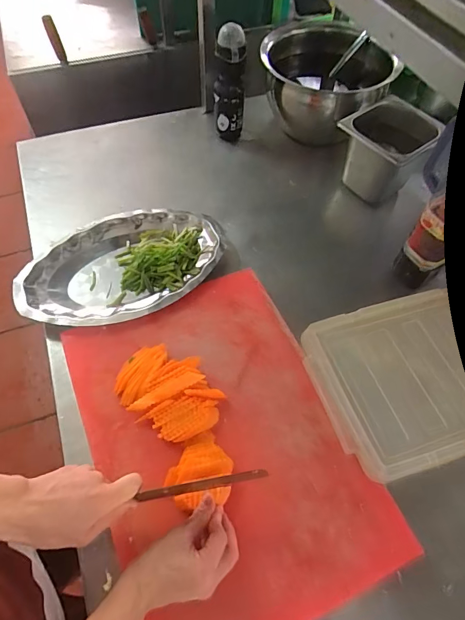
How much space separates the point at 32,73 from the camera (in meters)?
1.22

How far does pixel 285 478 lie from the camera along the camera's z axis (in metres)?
0.54

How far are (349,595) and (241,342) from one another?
363mm

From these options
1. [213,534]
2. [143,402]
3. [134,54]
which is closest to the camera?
[213,534]

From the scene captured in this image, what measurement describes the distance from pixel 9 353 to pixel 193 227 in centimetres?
115.5

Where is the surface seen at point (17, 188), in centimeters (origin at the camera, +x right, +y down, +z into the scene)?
(-112.3, -63.5, 202.3)

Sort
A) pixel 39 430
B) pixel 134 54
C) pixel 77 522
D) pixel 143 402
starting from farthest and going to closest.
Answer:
pixel 39 430
pixel 134 54
pixel 143 402
pixel 77 522

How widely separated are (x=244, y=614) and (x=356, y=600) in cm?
13.7

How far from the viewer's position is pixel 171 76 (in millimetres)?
1220

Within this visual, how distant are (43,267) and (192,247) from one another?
27.2 centimetres

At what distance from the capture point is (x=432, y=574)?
49.1cm

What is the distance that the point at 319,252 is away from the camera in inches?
29.74

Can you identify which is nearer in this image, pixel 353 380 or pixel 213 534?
pixel 213 534

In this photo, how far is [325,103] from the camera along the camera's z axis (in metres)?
0.84

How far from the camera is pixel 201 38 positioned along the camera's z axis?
3.470 feet

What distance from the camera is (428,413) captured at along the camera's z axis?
1.949 ft

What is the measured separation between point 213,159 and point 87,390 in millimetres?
605

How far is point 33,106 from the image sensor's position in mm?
1310

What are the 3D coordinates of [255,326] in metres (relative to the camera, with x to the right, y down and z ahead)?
(0.039, 0.028, 0.665)

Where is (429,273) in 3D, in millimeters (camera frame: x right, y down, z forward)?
(370, -69, 728)

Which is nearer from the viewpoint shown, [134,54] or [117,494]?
[117,494]

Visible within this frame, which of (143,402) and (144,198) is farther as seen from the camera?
(144,198)

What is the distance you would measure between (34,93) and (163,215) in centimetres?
88.9
